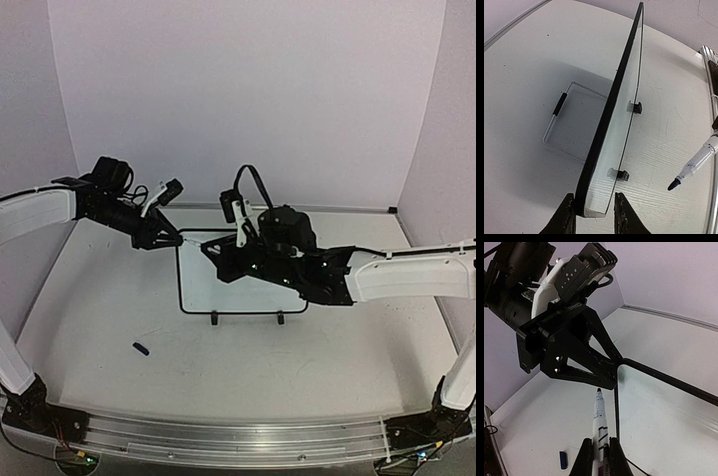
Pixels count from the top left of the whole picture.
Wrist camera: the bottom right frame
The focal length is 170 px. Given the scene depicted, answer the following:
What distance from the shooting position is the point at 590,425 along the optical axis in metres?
0.368

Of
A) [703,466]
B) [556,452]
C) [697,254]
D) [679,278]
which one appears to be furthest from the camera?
[679,278]

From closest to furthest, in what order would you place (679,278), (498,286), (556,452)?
(498,286) < (556,452) < (679,278)

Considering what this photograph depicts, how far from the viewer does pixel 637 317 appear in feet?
2.066

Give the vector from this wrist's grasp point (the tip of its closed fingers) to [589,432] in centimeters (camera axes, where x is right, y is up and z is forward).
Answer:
(-2.9, -11.4, 26.1)

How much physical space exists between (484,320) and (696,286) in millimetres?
678

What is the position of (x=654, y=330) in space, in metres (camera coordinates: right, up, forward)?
(0.179, 0.093, 0.536)

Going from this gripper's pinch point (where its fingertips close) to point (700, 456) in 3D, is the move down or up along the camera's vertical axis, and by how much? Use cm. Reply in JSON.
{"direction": "down", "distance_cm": 5.1}

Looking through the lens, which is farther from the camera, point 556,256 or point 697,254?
point 556,256

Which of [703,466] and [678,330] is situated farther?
[678,330]

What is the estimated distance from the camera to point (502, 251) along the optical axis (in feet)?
0.497

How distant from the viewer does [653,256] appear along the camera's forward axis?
490 millimetres

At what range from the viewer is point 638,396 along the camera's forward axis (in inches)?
6.59

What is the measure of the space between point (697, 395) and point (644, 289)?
0.608 meters

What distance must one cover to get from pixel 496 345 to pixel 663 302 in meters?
0.621

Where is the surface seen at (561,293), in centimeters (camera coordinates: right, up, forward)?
(-3.3, 5.4, 12.9)

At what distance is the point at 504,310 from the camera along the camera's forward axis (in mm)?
180

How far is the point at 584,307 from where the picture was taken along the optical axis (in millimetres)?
182

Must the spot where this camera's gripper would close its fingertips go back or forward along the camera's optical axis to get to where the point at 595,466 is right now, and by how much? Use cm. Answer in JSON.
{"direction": "back", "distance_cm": 1.9}

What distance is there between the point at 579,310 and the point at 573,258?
2.88 inches

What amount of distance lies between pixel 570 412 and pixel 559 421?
0.126ft

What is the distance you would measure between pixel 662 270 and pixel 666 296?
105mm

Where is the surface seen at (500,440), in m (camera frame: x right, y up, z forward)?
(-0.307, -0.247, 0.407)

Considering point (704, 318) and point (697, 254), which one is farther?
point (704, 318)

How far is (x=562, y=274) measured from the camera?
118mm

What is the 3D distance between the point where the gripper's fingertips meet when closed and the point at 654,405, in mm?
80

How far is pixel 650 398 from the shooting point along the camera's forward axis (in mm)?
155
